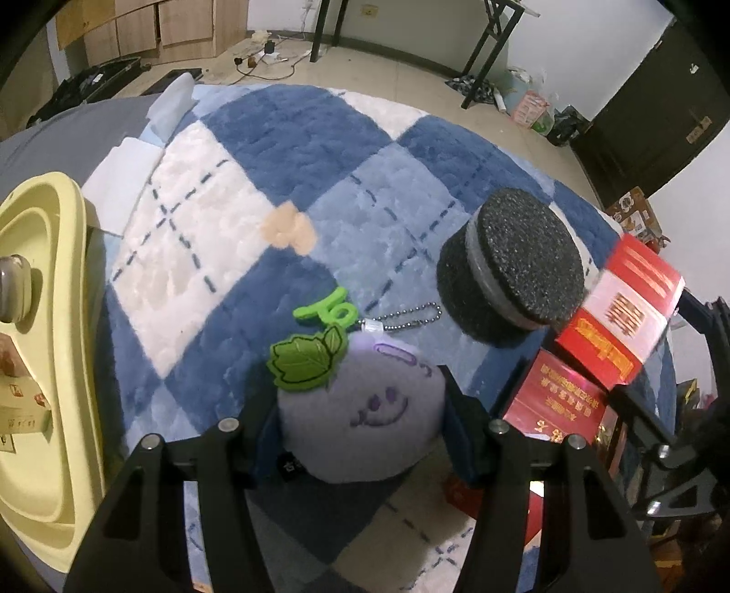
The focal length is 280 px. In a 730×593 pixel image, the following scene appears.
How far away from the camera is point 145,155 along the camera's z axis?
133mm

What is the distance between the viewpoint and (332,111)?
0.177m

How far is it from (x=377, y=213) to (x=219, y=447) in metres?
0.138

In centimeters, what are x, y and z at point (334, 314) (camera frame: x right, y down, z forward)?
(-1.2, 0.7, 13.0)

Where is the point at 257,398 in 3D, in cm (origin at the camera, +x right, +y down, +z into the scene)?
(-3.6, 3.4, 8.9)

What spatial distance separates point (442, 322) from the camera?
0.143 metres

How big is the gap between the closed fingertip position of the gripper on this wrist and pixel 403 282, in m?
0.052

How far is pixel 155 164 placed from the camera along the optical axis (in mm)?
135

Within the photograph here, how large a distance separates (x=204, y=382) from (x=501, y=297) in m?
0.140

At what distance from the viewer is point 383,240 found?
151 millimetres

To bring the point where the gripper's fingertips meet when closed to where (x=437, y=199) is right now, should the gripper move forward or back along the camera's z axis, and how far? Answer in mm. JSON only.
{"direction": "forward", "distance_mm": 37}

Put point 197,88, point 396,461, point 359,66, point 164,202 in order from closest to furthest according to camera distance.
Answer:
point 396,461 → point 164,202 → point 197,88 → point 359,66

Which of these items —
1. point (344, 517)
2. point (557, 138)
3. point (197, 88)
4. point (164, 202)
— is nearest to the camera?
point (344, 517)

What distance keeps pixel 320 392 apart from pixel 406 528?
0.334 feet

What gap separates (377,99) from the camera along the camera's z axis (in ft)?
0.630

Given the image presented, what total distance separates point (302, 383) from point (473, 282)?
8.7 cm

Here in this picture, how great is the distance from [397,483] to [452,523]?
1.90 inches

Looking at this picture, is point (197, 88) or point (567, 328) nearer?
point (567, 328)

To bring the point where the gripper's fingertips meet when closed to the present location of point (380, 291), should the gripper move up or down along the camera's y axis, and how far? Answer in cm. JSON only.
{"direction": "up", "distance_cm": 4.0}

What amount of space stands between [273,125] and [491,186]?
16.5 centimetres

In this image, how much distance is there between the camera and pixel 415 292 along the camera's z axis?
5.70 inches

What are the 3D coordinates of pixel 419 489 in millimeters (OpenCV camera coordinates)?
(30, 97, 118)

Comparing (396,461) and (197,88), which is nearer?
(396,461)

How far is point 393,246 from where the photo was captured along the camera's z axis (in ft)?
0.494

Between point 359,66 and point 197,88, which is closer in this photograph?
point 197,88

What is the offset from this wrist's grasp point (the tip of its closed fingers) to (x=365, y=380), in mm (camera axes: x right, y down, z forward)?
(2, -10, -45)

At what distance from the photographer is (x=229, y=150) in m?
0.149
